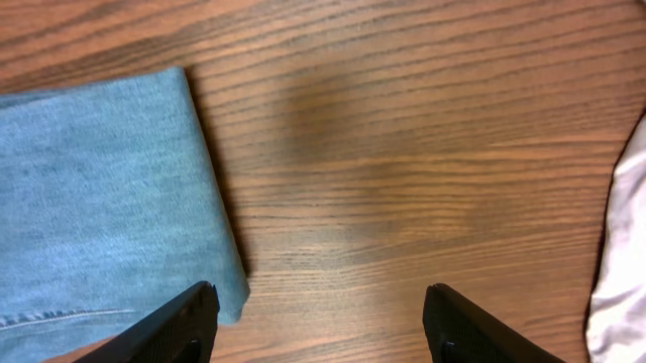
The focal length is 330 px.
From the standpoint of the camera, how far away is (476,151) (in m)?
0.238

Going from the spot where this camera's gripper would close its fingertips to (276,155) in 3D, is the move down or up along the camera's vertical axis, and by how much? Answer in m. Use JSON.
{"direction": "up", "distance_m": 0.052}

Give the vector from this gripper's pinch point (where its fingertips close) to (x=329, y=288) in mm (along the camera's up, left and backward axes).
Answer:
(-57, -8, -181)

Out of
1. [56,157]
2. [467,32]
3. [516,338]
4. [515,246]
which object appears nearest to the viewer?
[516,338]

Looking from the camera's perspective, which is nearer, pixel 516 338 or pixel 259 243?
pixel 516 338

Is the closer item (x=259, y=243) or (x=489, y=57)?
(x=489, y=57)

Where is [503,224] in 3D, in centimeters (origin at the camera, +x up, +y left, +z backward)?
(-3.5, -14.5, -25.8)

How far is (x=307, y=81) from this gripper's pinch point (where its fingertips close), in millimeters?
162

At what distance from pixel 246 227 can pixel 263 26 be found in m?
0.145

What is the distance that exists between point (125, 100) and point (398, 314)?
26.9 centimetres

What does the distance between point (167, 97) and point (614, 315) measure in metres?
0.389

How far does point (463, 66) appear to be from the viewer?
0.717 ft

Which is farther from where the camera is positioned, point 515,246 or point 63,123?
point 515,246

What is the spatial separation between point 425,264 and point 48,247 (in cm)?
30.4

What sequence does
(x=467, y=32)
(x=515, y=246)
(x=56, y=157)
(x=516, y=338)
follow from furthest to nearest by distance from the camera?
1. (x=515, y=246)
2. (x=56, y=157)
3. (x=467, y=32)
4. (x=516, y=338)

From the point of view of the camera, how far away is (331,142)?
0.770 feet

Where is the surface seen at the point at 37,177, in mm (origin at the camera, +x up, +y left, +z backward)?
(2, 208, -239)

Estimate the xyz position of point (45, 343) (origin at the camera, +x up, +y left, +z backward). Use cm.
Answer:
(-14.6, 24.4, -28.9)

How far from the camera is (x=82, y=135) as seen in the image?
0.224m

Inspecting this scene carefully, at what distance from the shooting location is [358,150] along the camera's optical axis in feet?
0.776

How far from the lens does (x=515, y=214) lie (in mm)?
255

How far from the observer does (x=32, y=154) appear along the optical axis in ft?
0.762

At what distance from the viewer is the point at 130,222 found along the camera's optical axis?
245mm

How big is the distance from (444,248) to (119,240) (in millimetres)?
256

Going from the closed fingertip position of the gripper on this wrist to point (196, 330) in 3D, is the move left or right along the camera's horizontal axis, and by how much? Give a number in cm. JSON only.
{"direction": "left", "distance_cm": 3.0}

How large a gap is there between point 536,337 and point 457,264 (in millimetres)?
115

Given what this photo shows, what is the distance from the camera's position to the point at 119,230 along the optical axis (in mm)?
248
